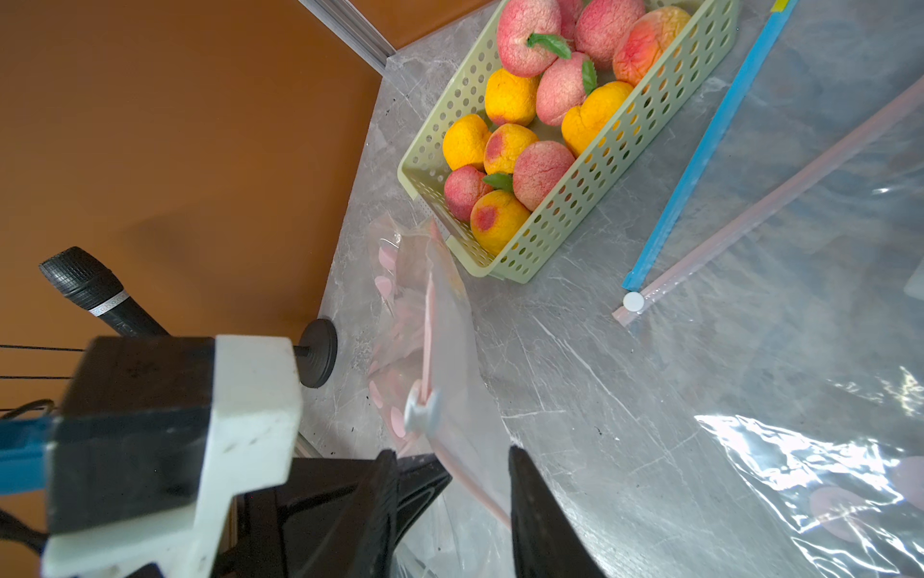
In the tool frame, what is the left/right and up/down move toward the pink zipper @ column 780, row 195 in inches? Roughly is fine. Digits only. Count left and down as positive. Answer: (-9, -1)
In the tool frame, what is the left/right and up/down move toward the blue zipper @ column 700, row 165 in inches? Roughly is fine. Digits only. Use signs: + is left and down. Answer: (-8, -2)
How far in the gripper's pointing direction does the blue zipper @ column 700, row 165 lie beyond the fingertips in inches? Roughly is fine. Digits only. Answer: 9
What is the depth gap between the gripper fingertips and the pink zipper @ column 780, row 195, along the approach direction only in inches? Roughly is fine. Digits only. Answer: 7
